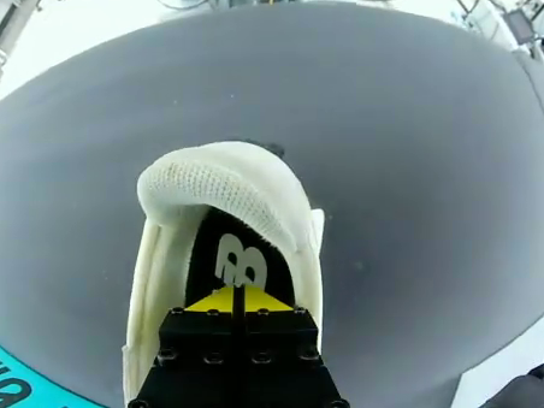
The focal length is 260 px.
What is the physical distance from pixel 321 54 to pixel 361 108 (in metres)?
0.06

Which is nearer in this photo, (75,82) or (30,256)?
(30,256)

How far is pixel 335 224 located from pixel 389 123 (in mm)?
92

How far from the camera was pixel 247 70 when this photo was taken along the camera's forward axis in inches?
7.28

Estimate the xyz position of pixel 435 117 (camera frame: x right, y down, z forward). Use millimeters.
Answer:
(146, -72, 180)

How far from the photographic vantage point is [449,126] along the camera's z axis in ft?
0.59

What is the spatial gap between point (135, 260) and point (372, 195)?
18.1 centimetres

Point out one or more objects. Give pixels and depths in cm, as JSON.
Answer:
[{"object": "white sneaker", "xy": [218, 188], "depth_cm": 9.2}, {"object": "black insole", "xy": [238, 260], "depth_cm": 13.0}]

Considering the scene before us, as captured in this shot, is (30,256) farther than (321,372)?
Yes

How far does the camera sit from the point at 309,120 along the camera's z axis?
0.18 metres

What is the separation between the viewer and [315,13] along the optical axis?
0.19 metres

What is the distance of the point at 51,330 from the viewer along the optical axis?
6.29 inches

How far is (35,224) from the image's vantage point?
0.17m

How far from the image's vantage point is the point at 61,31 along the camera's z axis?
808mm

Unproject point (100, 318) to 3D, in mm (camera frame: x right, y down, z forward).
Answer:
(-141, 101, 163)

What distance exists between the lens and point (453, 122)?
180 mm

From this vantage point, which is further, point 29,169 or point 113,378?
point 29,169

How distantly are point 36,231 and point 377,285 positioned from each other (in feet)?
1.01
